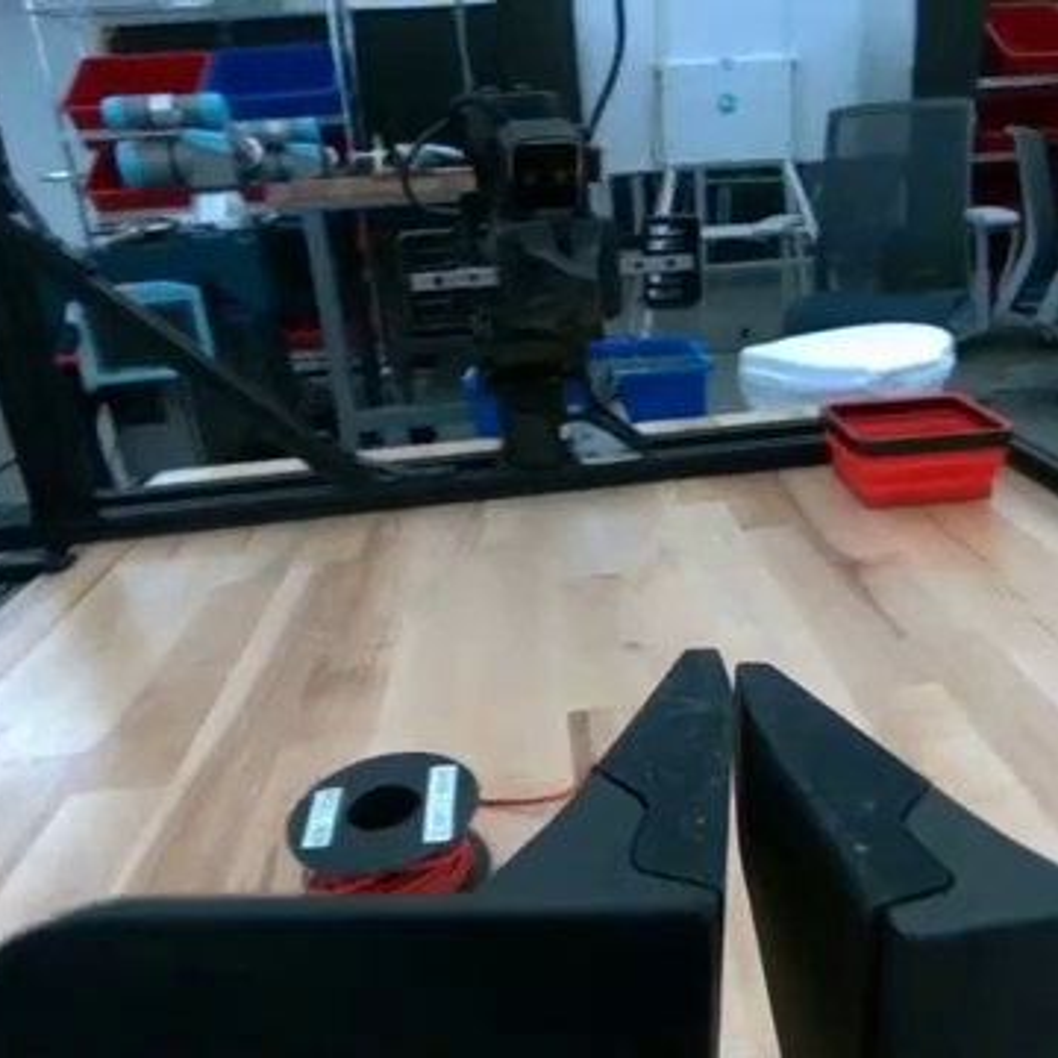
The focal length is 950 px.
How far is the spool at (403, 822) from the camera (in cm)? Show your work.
Actual size: about 6.6 cm
Endpoints: (286, 826), (471, 821)
Apparent size = sqrt((471 - 286)^2 + (826 - 821)^2) = 185 px
Depth = focal length * actual size / apparent size = 950 * 6.6 / 185 = 33.9 cm
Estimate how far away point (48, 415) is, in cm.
68.6
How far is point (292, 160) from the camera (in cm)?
293.6
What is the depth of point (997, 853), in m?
0.063
